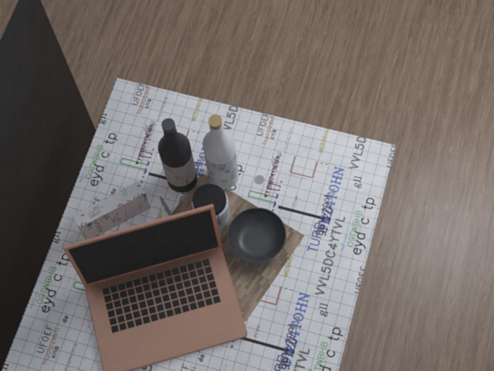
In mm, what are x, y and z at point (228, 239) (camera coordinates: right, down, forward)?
(-45, 130, 2189)

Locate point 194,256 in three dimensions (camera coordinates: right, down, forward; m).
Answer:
(-0.125, 0.170, 2.201)

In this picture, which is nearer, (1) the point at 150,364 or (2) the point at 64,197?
(1) the point at 150,364

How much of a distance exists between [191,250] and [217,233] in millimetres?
83

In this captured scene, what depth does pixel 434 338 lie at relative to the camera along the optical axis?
9.004ft

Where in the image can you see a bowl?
(256, 235)

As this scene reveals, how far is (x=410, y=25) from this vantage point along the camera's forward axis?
317.7cm

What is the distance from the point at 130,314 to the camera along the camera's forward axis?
7.052 ft

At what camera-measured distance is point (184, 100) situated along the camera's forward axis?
2.38 m

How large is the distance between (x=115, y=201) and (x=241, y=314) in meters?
0.40

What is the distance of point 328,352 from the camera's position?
2.11 metres

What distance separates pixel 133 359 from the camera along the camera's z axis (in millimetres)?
2108

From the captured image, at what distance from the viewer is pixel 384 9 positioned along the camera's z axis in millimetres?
3207

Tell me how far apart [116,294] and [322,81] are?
124.9 centimetres

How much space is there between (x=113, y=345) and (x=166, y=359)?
130 mm

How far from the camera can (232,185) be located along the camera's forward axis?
2.27m

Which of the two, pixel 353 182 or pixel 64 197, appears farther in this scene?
pixel 64 197

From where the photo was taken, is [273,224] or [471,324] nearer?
[273,224]

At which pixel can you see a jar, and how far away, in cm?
(214, 198), 216.0 cm
